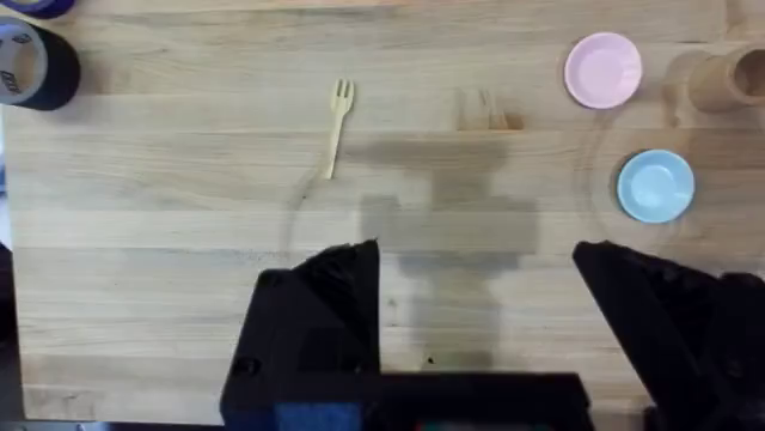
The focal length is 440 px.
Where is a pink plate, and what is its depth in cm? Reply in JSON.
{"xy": [604, 65], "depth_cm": 46.6}
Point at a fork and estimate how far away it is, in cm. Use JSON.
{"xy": [341, 102], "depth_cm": 49.4}
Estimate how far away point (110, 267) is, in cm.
53.0
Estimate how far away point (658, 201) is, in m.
0.475
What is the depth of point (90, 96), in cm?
51.4
